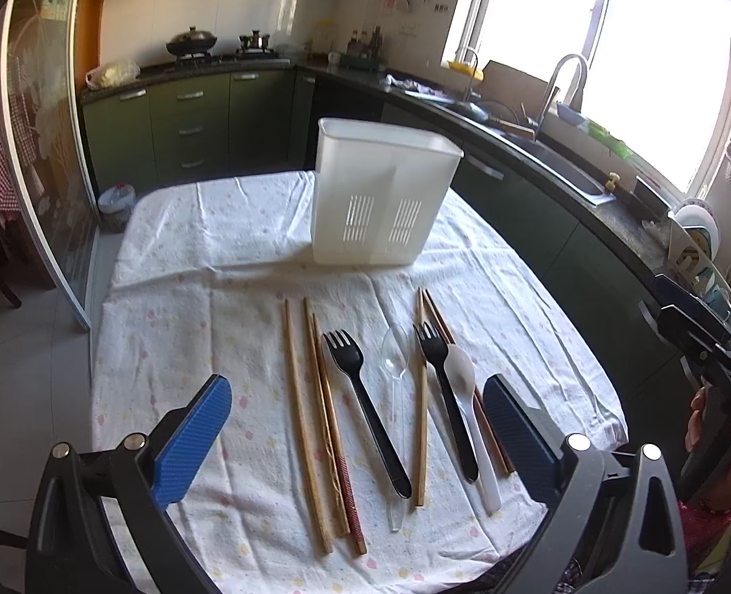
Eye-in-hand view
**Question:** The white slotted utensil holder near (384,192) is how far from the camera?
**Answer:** 29.2cm

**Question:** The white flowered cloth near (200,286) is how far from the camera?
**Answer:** 29.7cm

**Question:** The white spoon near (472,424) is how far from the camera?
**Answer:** 25.4cm

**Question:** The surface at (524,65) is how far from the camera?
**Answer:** 99.1cm

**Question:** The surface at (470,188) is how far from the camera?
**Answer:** 81.2cm

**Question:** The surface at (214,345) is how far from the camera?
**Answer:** 25.6cm

